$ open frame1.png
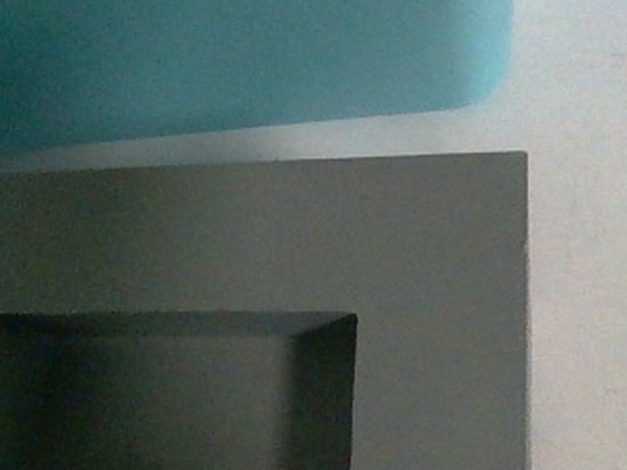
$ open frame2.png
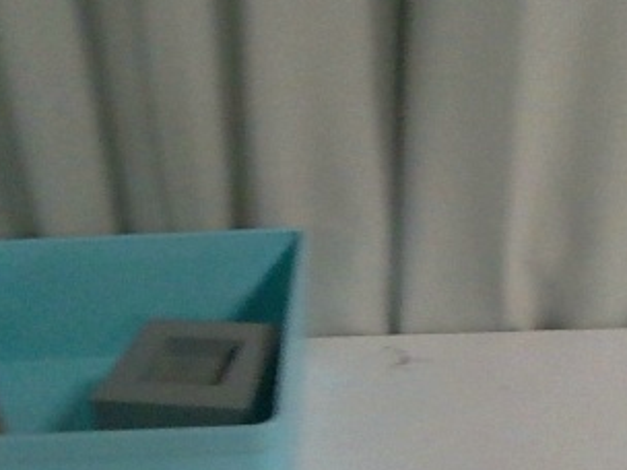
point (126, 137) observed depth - 0.582 metres.
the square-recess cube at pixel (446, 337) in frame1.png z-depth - 0.098 metres.
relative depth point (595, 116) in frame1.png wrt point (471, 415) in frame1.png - 0.093 metres.
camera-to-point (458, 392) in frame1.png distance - 0.095 metres.
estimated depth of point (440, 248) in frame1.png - 0.102 metres.
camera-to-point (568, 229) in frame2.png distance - 0.606 metres.
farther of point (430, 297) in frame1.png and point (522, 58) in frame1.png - Point (522, 58) in frame1.png.
